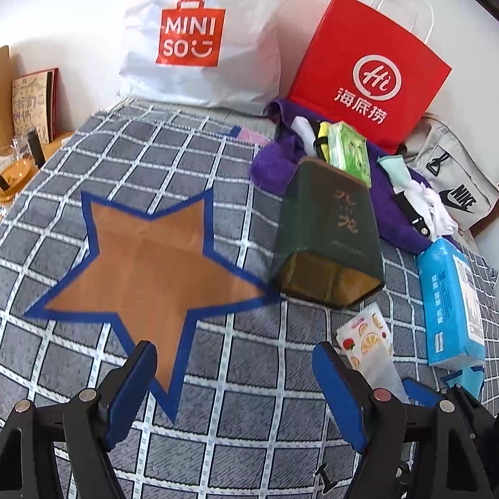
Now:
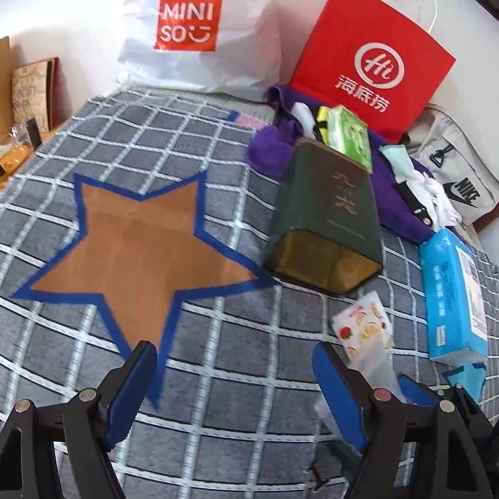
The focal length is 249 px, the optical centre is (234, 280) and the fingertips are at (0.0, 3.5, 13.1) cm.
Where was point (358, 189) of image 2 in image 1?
[358, 207]
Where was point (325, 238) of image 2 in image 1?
[329, 258]
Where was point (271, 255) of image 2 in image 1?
[278, 273]
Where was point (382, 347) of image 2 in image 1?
[383, 356]
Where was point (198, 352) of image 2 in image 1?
[212, 367]
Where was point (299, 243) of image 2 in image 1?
[304, 262]
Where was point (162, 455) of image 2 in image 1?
[179, 464]
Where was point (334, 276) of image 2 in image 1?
[336, 290]
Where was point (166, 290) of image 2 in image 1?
[178, 308]
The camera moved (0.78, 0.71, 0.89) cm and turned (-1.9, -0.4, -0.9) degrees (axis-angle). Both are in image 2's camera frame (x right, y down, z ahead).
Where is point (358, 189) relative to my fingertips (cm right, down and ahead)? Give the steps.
Same point in image 1: (358, 207)
Lens distortion: too large to triangulate
Depth by eye ≈ 17.6 cm
Right of the camera ≈ 10.2 cm
Down from the camera ≈ -7.4 cm
Offset = (right, down, depth) - fingertips = (10.2, -7.4, 17.6) - (0.0, 3.5, 13.1) = (10.2, -10.9, 4.5) cm
Between the fingers? no
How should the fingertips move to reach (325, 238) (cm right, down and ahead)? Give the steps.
Same point in image 1: (329, 258)
Lens distortion: too large to triangulate
Depth by eye ≈ 14.3 cm
Right of the camera ≈ 5.5 cm
Down from the camera ≈ -2.6 cm
Offset = (right, down, depth) - fingertips = (5.5, -2.6, 14.3) - (0.0, 3.5, 13.1) = (5.5, -6.1, 1.2) cm
Between the fingers? no
